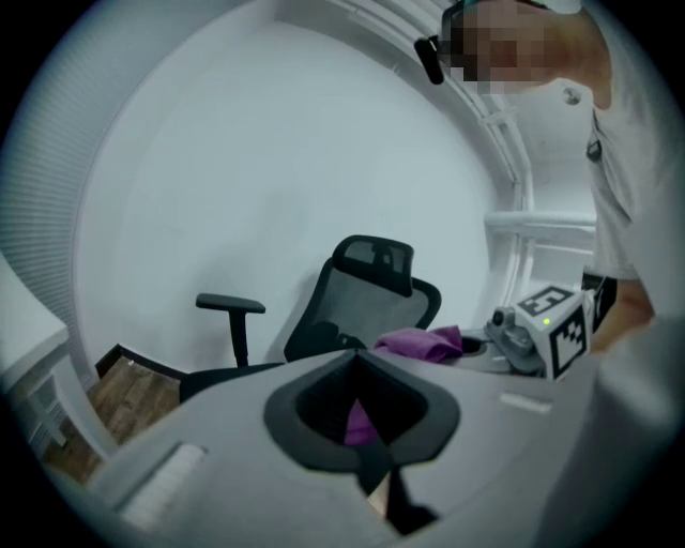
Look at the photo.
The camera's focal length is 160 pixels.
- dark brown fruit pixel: not in this picture
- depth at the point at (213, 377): 41 cm
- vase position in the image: vase not visible
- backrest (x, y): (369, 283)
